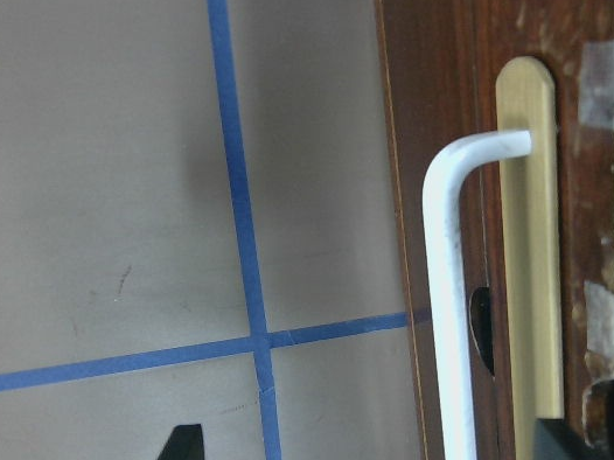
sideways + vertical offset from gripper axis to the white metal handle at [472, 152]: right by 0.031 m, then up by 0.082 m
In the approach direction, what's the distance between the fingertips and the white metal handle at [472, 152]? ~0.006 m
